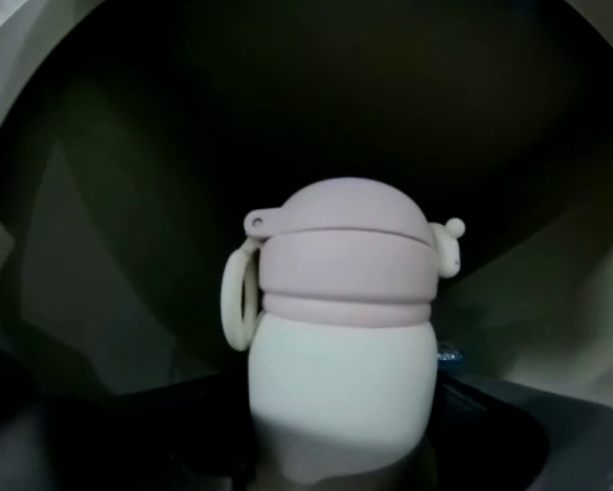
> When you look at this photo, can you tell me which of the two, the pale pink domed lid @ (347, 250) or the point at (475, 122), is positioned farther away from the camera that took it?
The point at (475, 122) is more distant.
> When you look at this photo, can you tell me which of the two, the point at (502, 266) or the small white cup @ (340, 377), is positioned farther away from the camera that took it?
The point at (502, 266) is more distant.
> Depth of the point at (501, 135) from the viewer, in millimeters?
The point at (501, 135) sits about 116 millimeters away.
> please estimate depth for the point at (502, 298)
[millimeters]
147 millimeters or so.
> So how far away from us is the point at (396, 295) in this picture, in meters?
The point at (396, 295) sits about 0.047 meters away.
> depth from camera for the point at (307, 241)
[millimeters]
Roughly 53 millimeters from the viewpoint.
